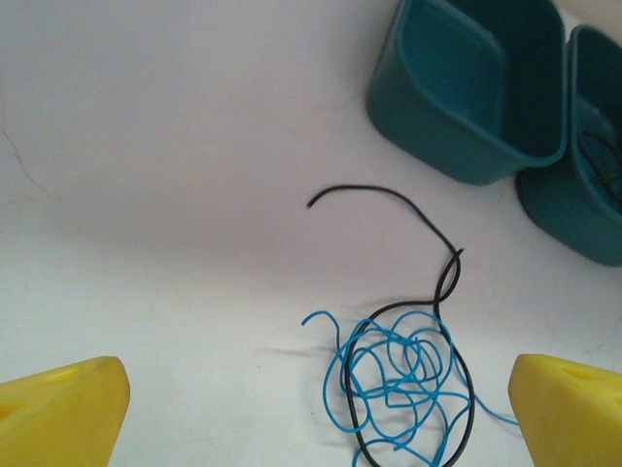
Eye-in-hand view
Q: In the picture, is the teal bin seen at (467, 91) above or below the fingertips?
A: Above.
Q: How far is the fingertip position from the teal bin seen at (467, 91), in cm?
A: Approximately 37.0 cm.
